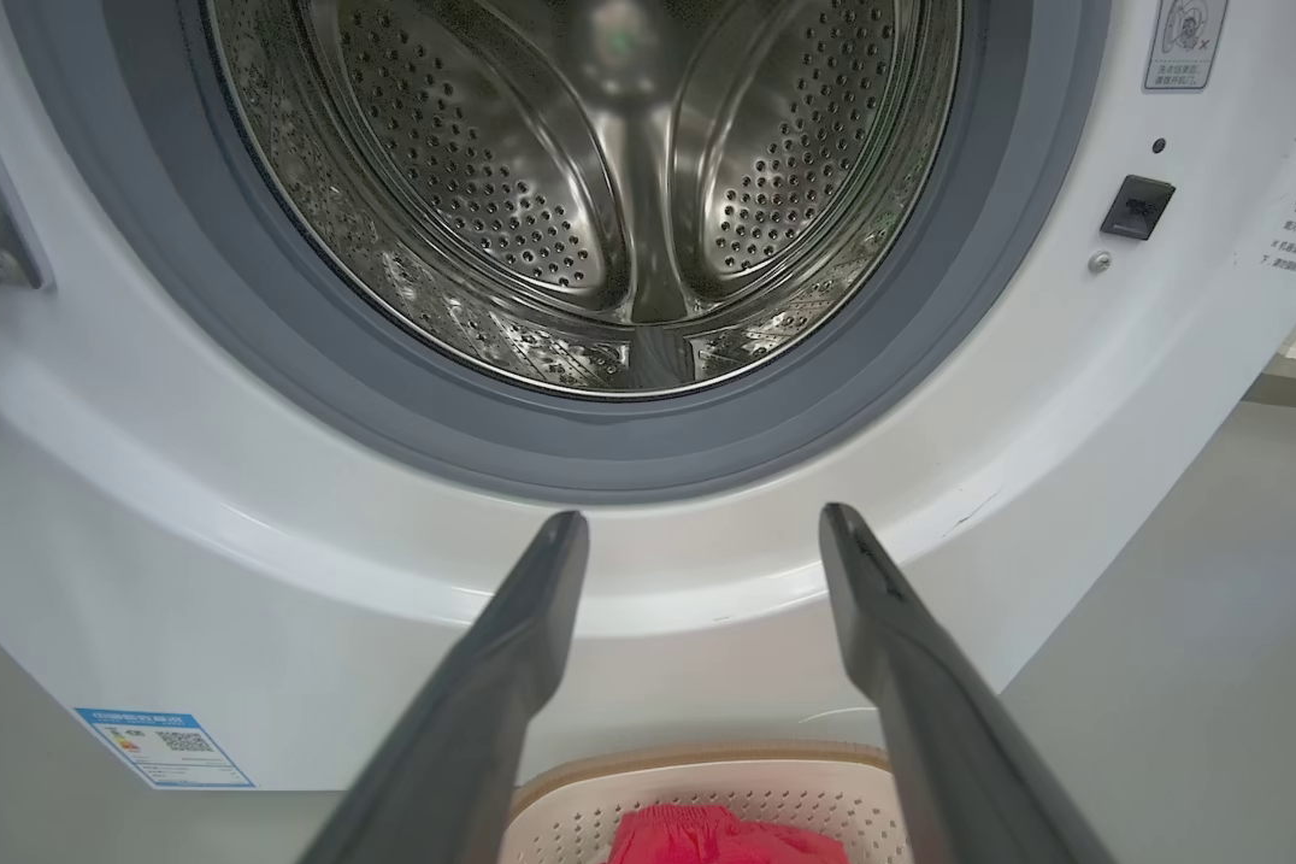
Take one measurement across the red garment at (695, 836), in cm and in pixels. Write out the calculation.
Real size ≈ 12.2 cm
Endpoints: (616, 836), (825, 836)
Apparent size = 825 - 616 = 209 px
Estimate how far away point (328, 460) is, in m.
0.236
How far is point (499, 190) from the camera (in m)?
0.463
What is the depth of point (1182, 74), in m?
0.182
